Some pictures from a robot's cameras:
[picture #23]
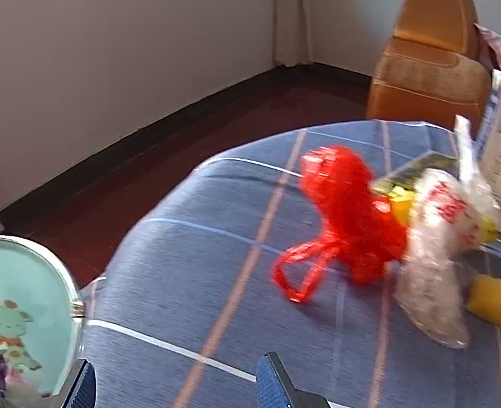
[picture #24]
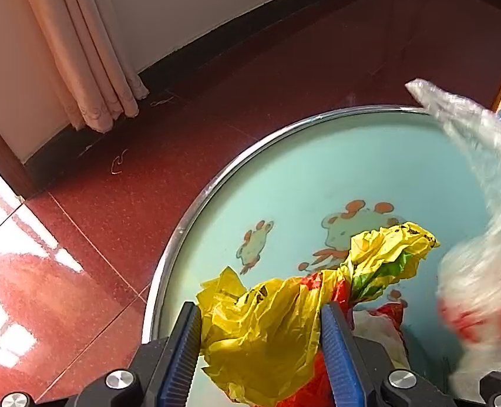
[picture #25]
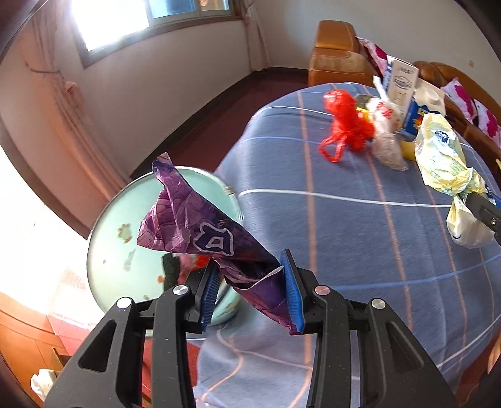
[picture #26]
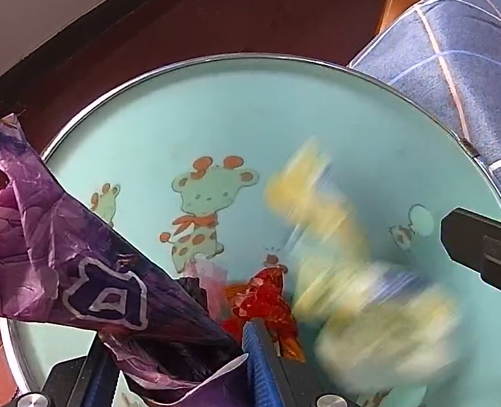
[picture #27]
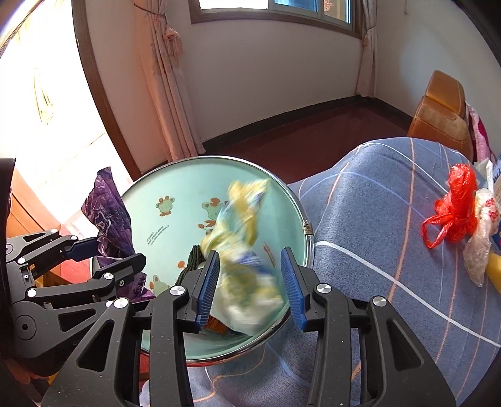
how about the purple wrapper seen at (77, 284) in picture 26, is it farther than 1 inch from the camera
Yep.

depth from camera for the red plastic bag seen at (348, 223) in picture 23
8.1 inches.

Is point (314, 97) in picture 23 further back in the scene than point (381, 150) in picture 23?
Yep.

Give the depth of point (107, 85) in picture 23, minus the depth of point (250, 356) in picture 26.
48.7 inches.

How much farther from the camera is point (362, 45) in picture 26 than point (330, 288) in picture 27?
51.7 inches.

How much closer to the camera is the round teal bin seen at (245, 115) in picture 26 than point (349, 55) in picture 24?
39.7 inches.

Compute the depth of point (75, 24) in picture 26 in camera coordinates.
44.5 inches.

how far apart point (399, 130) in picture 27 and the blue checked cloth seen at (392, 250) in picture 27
88.2 inches.

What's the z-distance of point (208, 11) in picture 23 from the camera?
66.9 inches.

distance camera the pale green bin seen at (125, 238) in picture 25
10.4 inches.

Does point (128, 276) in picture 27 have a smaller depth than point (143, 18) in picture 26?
Yep.

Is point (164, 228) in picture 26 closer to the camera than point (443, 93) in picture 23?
Yep.

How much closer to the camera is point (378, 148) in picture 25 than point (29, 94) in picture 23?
33.8 inches.

